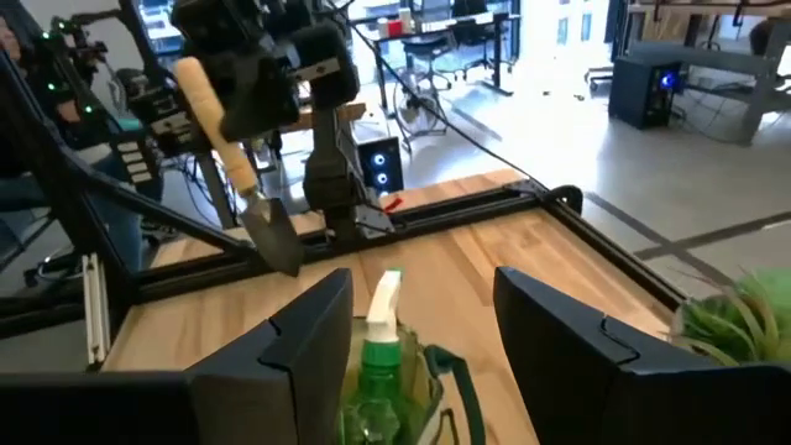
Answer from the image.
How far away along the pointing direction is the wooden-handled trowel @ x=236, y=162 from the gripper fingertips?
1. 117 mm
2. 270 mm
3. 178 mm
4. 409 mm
3
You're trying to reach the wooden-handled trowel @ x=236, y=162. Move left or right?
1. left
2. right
1
